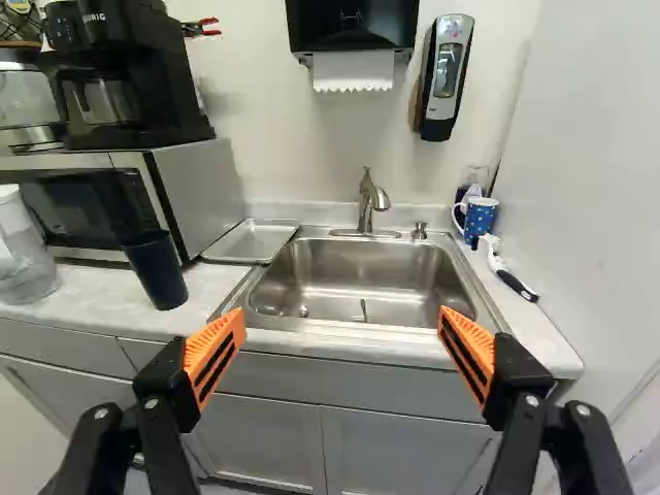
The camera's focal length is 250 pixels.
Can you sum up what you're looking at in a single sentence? I'm looking at a kitchenette counter with a stainless steel sink, a microwave with a black coffee maker on top, and a few cups, with my two orange-tipped fingers in the foreground.
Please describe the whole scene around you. In front of me is a pale counter with an empty-looking metal sink and faucet, above grey cabinets. To the left are a dark cup, a shallow metal tray and a microwave with a black coffee maker on it, while a blue patterned mug and a dish brush sit to the right of the sink. A paper towel dispenser and a soap dispenser hang on the wall above.
Estimate how far from the lens the pale counter at [91, 308] is. 0.544 m
